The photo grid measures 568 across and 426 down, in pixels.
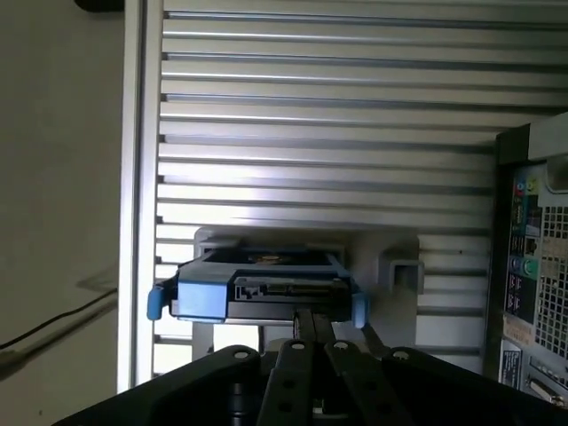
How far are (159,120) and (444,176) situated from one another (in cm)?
28.1

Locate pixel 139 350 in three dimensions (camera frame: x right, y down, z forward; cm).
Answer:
(-14.3, 13.1, 34.7)

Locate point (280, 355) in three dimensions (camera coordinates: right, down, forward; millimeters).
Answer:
(-1, 39, 99)

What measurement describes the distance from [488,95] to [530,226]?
5.15 inches

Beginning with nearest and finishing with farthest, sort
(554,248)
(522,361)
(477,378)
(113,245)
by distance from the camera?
(477,378), (554,248), (522,361), (113,245)

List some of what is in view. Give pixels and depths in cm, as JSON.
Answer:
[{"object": "open computer case", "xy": [532, 266], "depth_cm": 28.3}, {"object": "disk", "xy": [258, 287], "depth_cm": 18.9}]

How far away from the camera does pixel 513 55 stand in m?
0.329

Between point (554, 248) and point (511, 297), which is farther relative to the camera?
point (511, 297)

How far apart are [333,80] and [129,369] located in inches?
13.65

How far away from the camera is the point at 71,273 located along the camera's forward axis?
1154 millimetres

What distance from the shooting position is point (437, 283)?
33.9 centimetres

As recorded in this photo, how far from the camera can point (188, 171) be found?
34.1 centimetres

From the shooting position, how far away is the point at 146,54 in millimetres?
339

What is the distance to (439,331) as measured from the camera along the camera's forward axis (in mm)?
340

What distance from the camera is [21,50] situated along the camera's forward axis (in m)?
1.151

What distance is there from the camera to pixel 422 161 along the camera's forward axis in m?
0.334

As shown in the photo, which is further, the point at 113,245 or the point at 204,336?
the point at 113,245

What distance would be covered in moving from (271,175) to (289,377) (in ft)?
0.875
